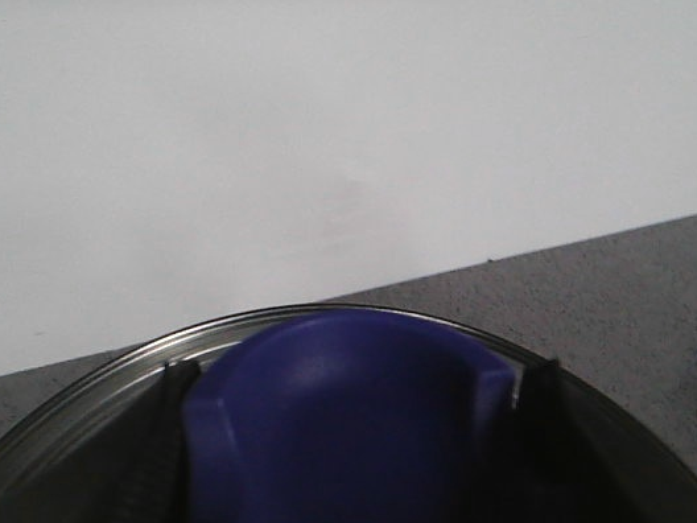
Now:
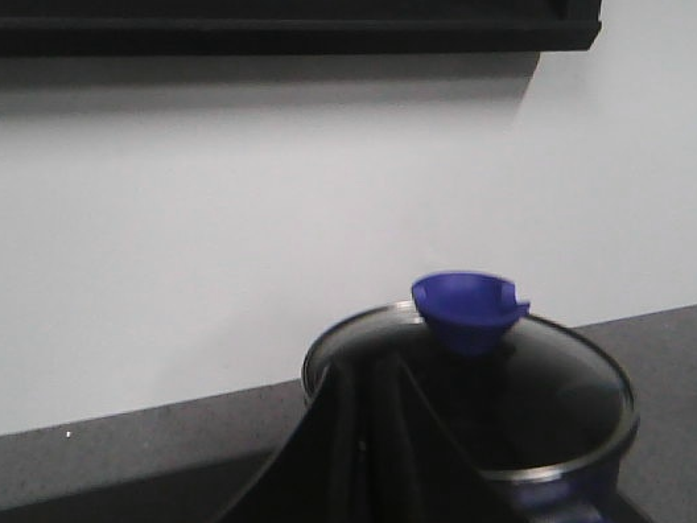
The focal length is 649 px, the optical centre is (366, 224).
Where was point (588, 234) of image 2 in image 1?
[571, 137]
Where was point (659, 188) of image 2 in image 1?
[673, 75]
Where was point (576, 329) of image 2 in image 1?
[536, 255]
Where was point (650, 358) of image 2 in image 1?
[628, 304]
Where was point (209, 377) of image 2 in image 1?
[9, 350]
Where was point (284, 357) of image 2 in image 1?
[131, 315]
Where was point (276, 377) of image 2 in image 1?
[121, 341]
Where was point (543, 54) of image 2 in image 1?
out of view
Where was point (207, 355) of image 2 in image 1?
[2, 323]
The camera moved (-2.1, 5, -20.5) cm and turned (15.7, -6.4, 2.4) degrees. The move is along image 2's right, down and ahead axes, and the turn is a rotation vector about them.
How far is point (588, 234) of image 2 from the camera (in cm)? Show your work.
Match in image 1: (571, 137)
Lens distortion: small
Corrected for the turn = (571, 137) rotated by (-15.7, 6.4, -2.4) degrees = (654, 306)
Shift in y = 306 − 234 = 72 px
Pixels from centre = 306 − 224 = 82 px
Depth = (focal length × move down − pixels from centre × move ahead) / shift = (649 × 5 − 82 × (-20.5)) / 72 = (3245 − (-1681)) / 72 = 4926 / 72 = 68.4 cm
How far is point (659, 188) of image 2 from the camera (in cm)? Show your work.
Match in image 1: (673, 75)
Lens distortion: small
Corrected for the turn = (673, 75) rotated by (-15.7, 6.4, -2.4) degrees = (754, 237)
Shift in x = 754 − 659 = 95 px
Pixels from centre = 754 − 366 = 388 px
Depth = (focal length × move right − pixels from centre × move ahead) / shift = (649 × (-2.1) − 388 × (-20.5)) / 95 = (-1362.9 − (-7954)) / 95 = 6591.1 / 95 = 69.4 cm
